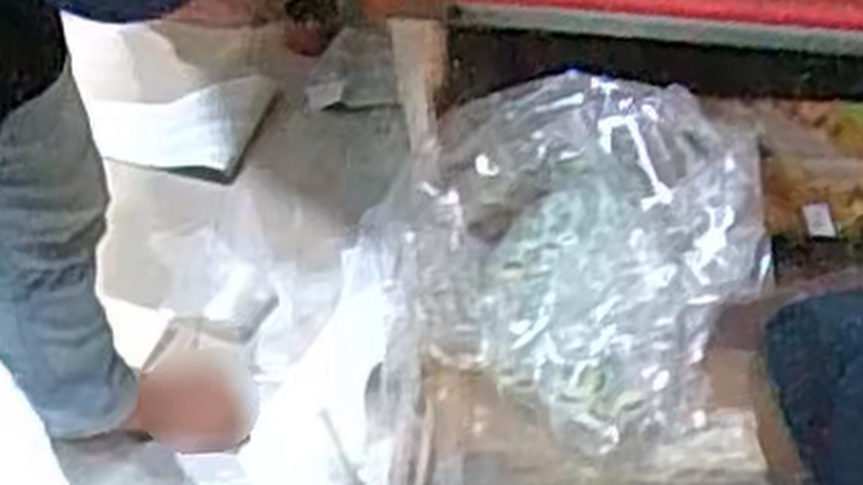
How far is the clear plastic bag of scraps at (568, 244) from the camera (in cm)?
70.9
